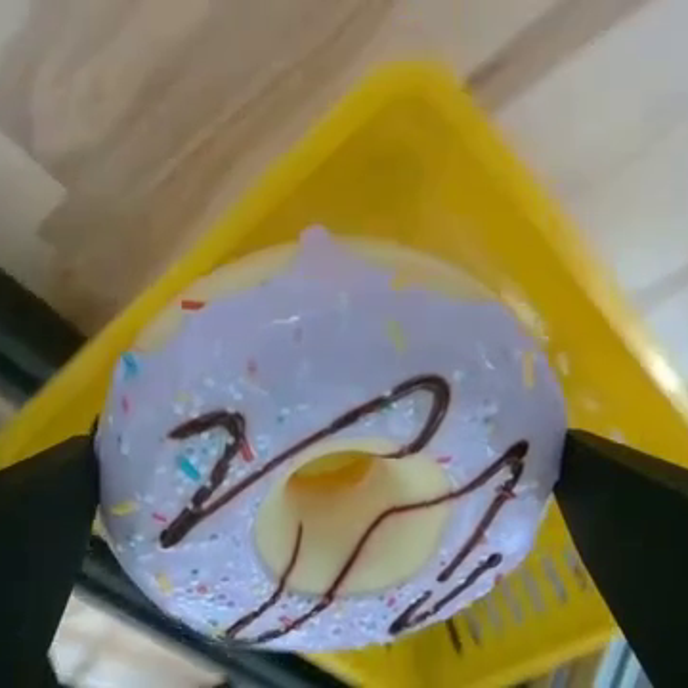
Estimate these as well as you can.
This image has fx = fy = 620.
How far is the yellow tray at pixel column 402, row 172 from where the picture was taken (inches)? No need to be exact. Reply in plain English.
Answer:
The camera sees the yellow tray at pixel column 402, row 172 at a depth of 6 in.
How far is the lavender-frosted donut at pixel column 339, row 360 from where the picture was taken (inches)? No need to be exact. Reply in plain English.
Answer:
The camera sees the lavender-frosted donut at pixel column 339, row 360 at a depth of 3 in.
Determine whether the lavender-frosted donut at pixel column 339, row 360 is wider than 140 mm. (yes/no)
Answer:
no
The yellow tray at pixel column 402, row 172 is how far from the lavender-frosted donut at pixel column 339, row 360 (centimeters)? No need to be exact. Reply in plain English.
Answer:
The Euclidean distance from the lavender-frosted donut at pixel column 339, row 360 to the yellow tray at pixel column 402, row 172 measures 8 cm.
